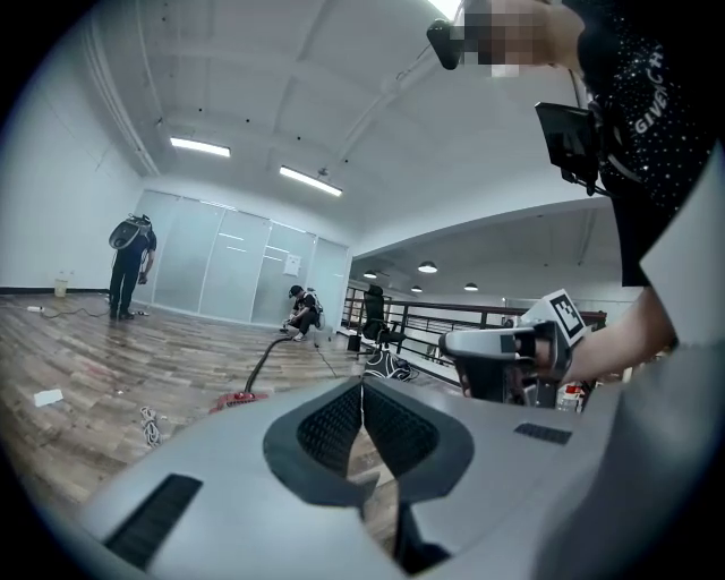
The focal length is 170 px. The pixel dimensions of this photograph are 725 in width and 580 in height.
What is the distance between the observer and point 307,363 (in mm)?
2016

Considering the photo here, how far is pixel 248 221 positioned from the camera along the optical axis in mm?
3440

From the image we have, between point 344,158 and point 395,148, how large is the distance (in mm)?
1146

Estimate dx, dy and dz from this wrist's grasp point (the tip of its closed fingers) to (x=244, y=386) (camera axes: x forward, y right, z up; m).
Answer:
(1.018, -0.976, -0.732)

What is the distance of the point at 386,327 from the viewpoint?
249.5cm

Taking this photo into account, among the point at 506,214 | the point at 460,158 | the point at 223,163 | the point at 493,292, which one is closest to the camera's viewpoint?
the point at 506,214

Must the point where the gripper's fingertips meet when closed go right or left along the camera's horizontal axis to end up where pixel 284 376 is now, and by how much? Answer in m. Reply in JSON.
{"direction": "left", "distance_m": 0.771}

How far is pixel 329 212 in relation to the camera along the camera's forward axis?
4496 millimetres

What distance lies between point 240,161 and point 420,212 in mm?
4480

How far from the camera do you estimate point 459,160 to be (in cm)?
238.9

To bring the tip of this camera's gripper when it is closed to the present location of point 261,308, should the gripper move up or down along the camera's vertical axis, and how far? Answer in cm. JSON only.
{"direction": "down", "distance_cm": 35.9}

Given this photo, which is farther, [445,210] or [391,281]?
[391,281]

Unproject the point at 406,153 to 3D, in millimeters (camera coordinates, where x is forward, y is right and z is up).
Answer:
(2889, 887, 2817)

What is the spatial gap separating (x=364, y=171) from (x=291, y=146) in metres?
1.720

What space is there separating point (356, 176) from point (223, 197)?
3235 millimetres

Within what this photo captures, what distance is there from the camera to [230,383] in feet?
3.613

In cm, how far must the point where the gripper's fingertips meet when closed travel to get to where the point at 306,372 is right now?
192.4

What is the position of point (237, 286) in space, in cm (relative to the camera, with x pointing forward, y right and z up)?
(335.1, -281.7, 11.3)

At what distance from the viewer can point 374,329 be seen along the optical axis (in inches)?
97.10

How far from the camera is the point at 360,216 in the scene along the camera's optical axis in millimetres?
4986

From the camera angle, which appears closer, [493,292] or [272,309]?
[272,309]

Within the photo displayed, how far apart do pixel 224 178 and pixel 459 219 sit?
16.875 feet

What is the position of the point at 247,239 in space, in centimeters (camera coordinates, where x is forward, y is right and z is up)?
(344.9, -266.9, 119.7)

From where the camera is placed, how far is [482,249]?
5.228 metres

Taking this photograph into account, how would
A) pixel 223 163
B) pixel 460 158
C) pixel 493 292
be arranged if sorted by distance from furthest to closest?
pixel 493 292 → pixel 223 163 → pixel 460 158

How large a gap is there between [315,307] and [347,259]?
197.6 centimetres
